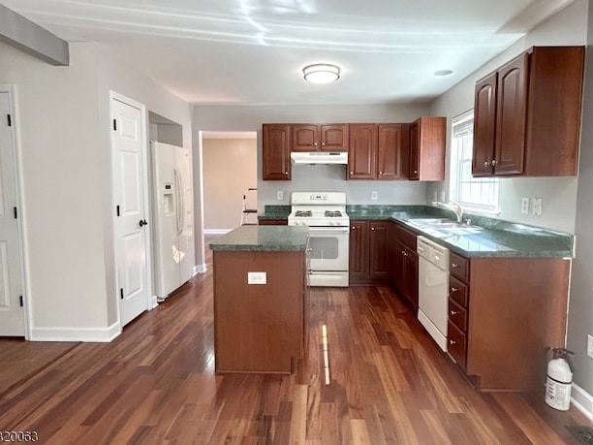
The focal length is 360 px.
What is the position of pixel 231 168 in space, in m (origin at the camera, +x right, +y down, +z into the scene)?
(-1.60, -1.33, 8.75)

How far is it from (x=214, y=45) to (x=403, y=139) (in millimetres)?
2898

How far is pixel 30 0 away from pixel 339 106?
3.73 meters

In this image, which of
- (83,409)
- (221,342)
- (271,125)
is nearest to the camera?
(83,409)

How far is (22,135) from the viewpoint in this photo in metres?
2.92

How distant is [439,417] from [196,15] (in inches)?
116

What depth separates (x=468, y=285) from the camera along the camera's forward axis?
2331 millimetres

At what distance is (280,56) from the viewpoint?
318 centimetres

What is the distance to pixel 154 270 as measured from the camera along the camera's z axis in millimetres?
4097

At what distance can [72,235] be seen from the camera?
9.81ft

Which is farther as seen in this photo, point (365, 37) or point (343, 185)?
point (343, 185)

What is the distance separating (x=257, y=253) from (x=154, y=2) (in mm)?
1725

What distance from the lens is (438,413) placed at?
2088 mm

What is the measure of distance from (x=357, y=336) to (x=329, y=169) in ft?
9.13

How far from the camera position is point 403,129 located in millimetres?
4844

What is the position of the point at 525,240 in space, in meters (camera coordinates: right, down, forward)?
(1.64, 0.13, 2.57)

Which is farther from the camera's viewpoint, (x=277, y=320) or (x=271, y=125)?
(x=271, y=125)

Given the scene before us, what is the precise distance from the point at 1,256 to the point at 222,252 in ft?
6.73

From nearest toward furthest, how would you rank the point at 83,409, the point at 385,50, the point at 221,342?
the point at 83,409 → the point at 221,342 → the point at 385,50

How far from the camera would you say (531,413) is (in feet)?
6.88

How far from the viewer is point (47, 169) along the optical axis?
9.68 feet

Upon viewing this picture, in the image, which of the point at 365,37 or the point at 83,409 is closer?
the point at 83,409

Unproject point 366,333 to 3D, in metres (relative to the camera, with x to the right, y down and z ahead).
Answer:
(0.64, 1.00, 3.24)
